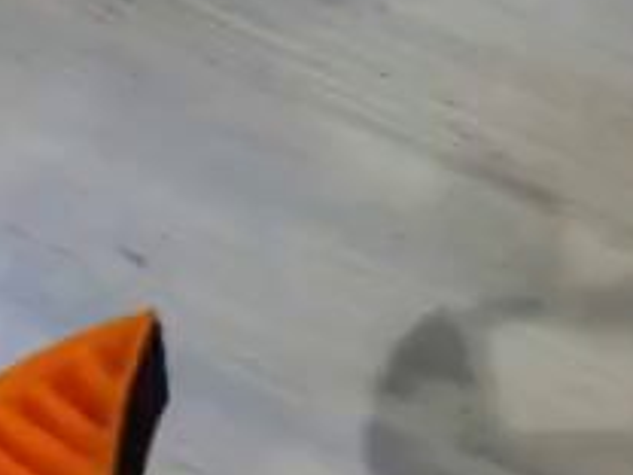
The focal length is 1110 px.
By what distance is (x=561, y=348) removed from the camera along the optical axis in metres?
0.384

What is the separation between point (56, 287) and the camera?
1.395 ft

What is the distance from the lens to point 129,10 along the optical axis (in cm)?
42.3

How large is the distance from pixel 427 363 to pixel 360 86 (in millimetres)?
102

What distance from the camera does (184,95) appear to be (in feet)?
1.368

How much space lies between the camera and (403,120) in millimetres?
399

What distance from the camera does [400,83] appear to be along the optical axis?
0.400 meters

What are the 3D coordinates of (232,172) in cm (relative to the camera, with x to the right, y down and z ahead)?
(-2.9, -2.3, 41.2)

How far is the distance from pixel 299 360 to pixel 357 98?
9.6 cm

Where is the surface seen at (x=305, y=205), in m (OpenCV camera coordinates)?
(-0.003, -0.011, 0.406)

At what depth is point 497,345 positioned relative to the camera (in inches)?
15.30

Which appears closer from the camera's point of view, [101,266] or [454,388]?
[454,388]

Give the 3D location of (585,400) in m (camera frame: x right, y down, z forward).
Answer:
(0.095, 0.057, 0.381)

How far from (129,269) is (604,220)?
0.173m

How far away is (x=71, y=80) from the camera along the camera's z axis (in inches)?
16.80

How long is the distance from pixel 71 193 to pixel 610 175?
0.644 ft

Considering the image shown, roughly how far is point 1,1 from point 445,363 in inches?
8.33

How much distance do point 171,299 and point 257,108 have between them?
7.6 cm

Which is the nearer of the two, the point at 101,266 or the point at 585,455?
the point at 585,455

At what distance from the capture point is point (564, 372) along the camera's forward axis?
38.3 cm
